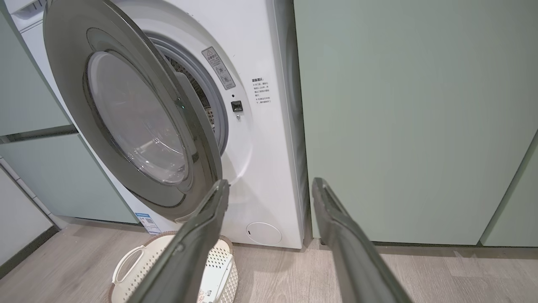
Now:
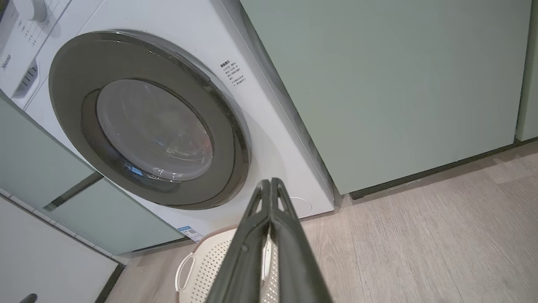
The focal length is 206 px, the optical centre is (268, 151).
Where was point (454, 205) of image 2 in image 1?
[410, 282]
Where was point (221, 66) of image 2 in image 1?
[252, 81]
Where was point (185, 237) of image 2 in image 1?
[139, 223]
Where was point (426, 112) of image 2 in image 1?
[418, 192]
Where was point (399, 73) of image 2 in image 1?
[409, 151]
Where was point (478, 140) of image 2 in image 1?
[450, 231]
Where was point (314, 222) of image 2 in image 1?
[278, 254]
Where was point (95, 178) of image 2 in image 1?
[68, 130]
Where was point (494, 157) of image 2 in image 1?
[456, 249]
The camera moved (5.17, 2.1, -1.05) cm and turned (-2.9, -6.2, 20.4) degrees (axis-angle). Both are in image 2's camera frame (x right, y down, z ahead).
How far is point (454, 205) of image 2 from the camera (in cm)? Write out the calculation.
Match in image 1: (410, 282)
Lens distortion: too large to triangulate
Depth ≈ 48.5 cm
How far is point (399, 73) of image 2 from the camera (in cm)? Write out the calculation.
Match in image 1: (409, 151)
Lens distortion: small
Corrected for the turn = (409, 151) rotated by (2.9, 6.2, -20.4) degrees = (433, 82)
Disparity in x = 433 - 399 = 34 px
Pixels from centre = 433 - 268 = 165 px
Depth = (focal length * move right - pixels from centre * move ahead) / disparity = (206 * 5.17 - 165 * (-1.05)) / 34 = (1065.02 - (-173.25)) / 34 = 1238.27 / 34 = 36.4 cm
